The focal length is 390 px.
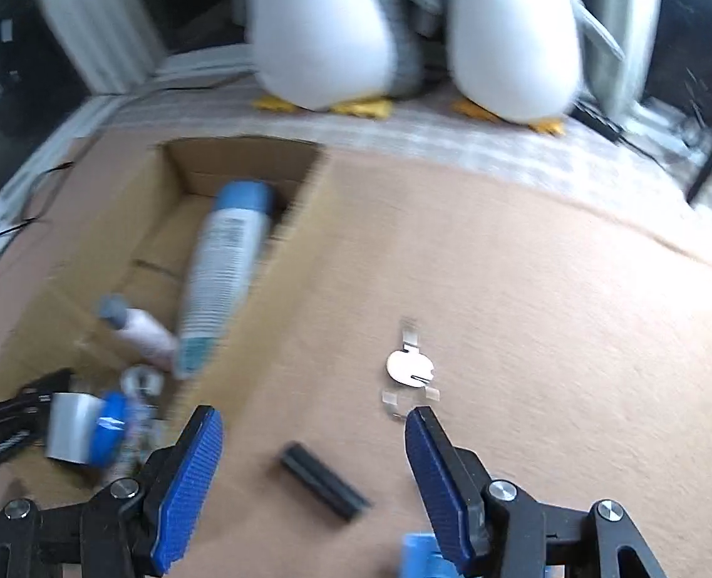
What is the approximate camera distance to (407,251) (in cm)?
25.7

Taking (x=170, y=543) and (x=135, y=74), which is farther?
(x=135, y=74)

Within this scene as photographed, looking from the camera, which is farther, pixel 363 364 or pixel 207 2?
pixel 207 2

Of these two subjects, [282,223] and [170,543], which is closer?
[170,543]

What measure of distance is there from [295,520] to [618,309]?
0.767ft

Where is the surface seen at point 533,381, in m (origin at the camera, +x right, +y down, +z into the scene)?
(0.102, 0.050, 0.199)

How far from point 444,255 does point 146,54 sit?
1.996 ft

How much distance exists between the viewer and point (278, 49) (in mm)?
312

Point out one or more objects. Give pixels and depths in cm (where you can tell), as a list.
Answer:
- small black bar (324, 482): 17.3 cm
- ring (409, 365)

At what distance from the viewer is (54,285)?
220 millimetres

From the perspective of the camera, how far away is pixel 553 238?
0.247m

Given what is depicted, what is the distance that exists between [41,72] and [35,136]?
0.380ft

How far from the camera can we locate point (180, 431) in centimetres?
14.7

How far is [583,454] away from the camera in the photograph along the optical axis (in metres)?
0.171

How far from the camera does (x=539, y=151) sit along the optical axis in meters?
0.300

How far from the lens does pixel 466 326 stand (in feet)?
0.730

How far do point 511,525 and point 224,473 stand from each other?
0.178 metres

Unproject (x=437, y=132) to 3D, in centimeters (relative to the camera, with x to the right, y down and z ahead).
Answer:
(7.6, -14.2, 32.7)
